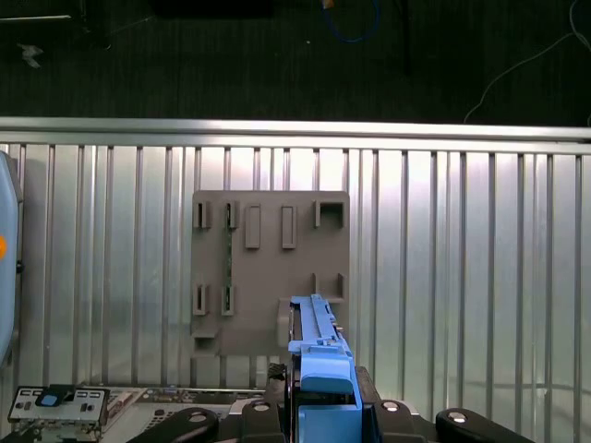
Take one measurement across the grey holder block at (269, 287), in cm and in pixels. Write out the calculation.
Real size ≈ 21.5 cm
Edges: (269, 356), (270, 192)
Apparent size = √((270 − 269)² + (356 − 192)²) = 164 px
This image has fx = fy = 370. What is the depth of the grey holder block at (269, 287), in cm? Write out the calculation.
Distance = focal length × real size / apparent size = 370 × 21.5 / 164 = 48.5 cm
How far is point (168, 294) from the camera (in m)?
0.49
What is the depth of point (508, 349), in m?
0.49
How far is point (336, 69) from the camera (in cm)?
132.5
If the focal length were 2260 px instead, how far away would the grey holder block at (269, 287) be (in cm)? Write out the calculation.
Distance = focal length × real size / apparent size = 2260 × 21.5 / 164 = 296.3 cm
